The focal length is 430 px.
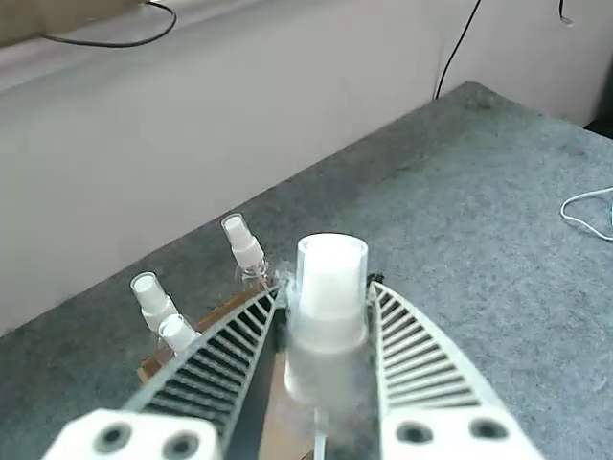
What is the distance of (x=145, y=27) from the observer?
0.355 metres

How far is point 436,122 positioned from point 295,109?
0.245 meters

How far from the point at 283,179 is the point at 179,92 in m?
0.196

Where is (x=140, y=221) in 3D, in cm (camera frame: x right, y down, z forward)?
(-19.1, -0.9, 49.7)

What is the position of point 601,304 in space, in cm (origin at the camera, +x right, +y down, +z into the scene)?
(28.3, 7.1, 41.5)

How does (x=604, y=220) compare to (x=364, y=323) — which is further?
(x=604, y=220)

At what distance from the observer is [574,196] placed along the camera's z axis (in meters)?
0.521

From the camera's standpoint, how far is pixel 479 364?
0.386 m

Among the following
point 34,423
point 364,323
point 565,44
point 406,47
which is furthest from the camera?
point 565,44

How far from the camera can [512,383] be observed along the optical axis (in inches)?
14.61

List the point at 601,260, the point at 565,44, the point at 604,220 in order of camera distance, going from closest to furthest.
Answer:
the point at 601,260
the point at 604,220
the point at 565,44

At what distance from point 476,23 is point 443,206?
13.18 inches

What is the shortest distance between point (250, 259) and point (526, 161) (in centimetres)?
42.3

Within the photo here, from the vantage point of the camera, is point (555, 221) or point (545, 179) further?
point (545, 179)

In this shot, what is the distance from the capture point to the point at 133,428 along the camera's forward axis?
0.247 ft

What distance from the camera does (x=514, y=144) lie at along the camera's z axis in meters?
0.606

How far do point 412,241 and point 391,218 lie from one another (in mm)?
45

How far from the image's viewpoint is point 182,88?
44.5cm

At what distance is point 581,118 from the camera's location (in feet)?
3.638

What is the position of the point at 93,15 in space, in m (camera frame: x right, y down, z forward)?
(-0.159, -0.159, 0.322)

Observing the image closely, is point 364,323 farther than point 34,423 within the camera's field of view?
No

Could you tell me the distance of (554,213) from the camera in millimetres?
506

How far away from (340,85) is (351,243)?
491 mm
